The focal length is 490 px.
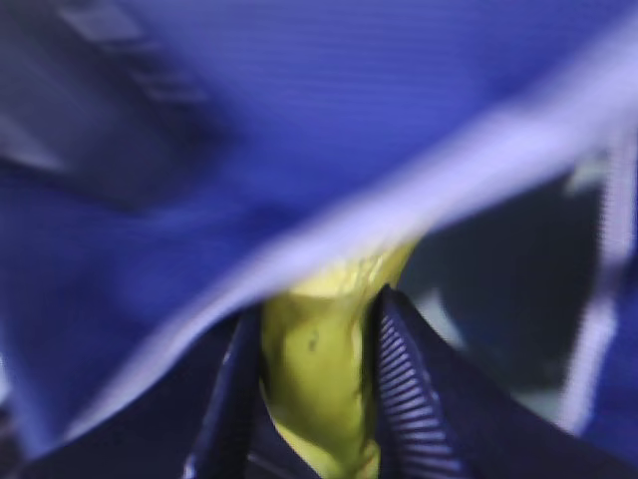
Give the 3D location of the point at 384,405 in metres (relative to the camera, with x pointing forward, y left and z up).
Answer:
(0.106, -0.014, -0.040)

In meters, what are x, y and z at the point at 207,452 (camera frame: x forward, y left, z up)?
(0.064, 0.015, -0.030)

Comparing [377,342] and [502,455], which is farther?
[377,342]

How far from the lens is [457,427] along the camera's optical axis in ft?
0.217

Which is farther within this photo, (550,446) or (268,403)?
(268,403)

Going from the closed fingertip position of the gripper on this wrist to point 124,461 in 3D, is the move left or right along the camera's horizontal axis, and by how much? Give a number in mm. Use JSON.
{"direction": "left", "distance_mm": 22}

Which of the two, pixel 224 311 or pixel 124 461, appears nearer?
pixel 124 461

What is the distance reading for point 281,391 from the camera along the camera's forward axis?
0.104 metres

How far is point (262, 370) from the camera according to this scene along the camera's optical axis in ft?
0.352

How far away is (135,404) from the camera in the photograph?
7.3cm

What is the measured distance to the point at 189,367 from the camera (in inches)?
3.29

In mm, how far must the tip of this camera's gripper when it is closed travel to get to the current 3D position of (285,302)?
23

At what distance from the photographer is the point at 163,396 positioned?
0.246 feet

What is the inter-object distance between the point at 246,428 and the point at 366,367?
1.07 inches

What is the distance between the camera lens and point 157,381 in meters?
0.080

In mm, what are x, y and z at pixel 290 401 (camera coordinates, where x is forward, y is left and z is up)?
(103, 6, -38)

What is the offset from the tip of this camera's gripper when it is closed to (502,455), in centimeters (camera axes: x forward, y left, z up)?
(-6.2, -2.3, -0.3)

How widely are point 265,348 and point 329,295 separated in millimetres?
20

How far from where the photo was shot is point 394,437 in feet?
0.325

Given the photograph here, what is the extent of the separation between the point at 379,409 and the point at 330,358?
0.074ft

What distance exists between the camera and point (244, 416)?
0.095 meters
